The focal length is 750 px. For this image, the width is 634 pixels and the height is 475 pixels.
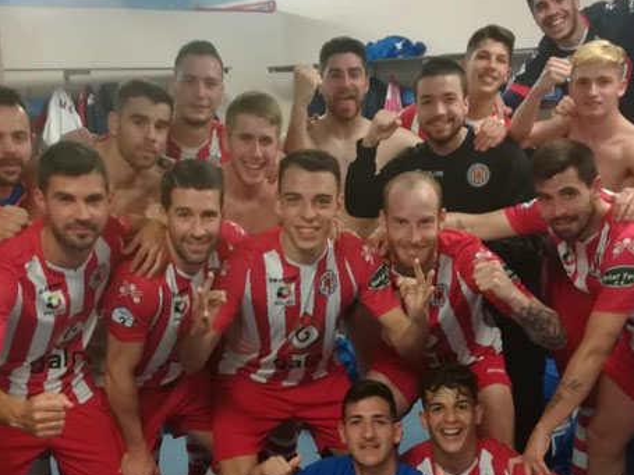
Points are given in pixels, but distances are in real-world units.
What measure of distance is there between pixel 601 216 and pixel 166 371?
59.2 inches

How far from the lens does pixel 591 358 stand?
7.80 ft

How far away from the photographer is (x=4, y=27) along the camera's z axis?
5737 millimetres

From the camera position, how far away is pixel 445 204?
9.48 ft

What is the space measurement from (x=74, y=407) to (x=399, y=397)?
1091 mm

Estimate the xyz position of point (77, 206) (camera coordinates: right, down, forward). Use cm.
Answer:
(-69, -9, 212)

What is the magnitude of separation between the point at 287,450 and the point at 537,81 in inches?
70.4

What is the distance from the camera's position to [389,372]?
2636 mm

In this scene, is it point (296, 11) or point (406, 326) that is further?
point (296, 11)

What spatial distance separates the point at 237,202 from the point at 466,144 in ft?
2.92

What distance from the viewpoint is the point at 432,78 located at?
9.25ft

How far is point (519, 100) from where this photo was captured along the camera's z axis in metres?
3.62

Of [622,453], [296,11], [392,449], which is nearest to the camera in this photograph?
[392,449]

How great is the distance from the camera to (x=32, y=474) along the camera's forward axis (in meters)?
2.53

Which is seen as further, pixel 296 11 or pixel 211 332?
pixel 296 11

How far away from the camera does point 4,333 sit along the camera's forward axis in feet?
6.82

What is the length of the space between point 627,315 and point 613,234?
0.83 ft

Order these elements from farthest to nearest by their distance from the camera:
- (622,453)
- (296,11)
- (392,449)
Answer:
(296,11), (622,453), (392,449)

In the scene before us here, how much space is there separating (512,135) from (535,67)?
63cm

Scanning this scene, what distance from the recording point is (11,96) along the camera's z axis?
7.82 ft

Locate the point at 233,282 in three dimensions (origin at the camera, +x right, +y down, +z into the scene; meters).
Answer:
(-0.28, 0.15, 2.46)

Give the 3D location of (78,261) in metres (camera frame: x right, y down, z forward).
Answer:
(-0.72, 0.07, 2.21)
